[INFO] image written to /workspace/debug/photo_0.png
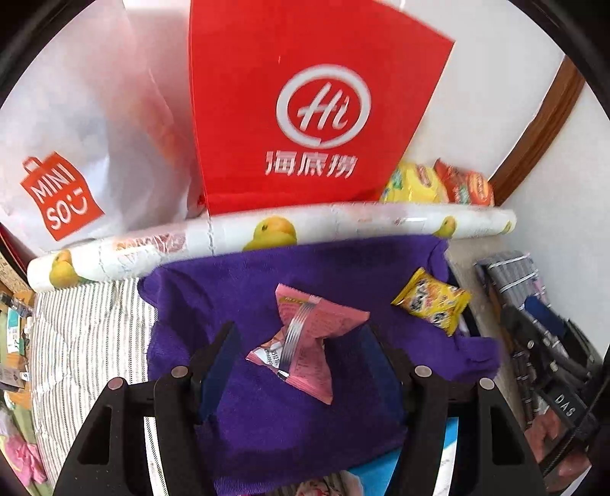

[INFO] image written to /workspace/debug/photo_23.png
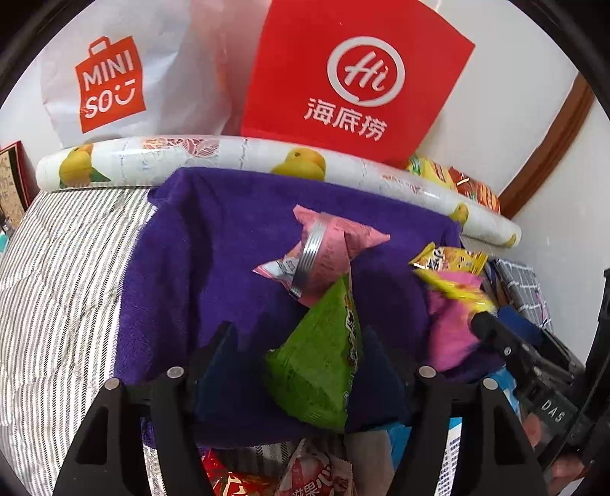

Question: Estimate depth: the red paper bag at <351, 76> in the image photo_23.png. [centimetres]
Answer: It's roughly 17.8 cm from the lens.

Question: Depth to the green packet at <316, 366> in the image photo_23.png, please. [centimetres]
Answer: Looks like 10.3 cm.

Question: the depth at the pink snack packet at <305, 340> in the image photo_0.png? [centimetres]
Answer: Approximately 15.9 cm.

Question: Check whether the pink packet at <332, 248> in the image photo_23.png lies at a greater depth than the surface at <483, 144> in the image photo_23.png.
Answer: nope

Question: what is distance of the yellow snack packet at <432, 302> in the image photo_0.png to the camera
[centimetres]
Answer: 22.5 cm from the camera.

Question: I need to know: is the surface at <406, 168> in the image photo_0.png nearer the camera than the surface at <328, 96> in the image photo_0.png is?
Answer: nope

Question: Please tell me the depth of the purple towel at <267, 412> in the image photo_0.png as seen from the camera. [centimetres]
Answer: Looks like 17.2 cm.

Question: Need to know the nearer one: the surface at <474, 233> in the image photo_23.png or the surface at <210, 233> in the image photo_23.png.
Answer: The surface at <210, 233> in the image photo_23.png is in front.

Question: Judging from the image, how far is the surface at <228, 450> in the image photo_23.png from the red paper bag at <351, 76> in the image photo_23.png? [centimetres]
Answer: Just about 32.6 cm.

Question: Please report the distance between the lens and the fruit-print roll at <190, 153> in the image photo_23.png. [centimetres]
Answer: That's 17.6 cm.

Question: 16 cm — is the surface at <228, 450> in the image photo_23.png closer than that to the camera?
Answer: yep

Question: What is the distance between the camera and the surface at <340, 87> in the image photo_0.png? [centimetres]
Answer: It's roughly 15.2 cm from the lens.

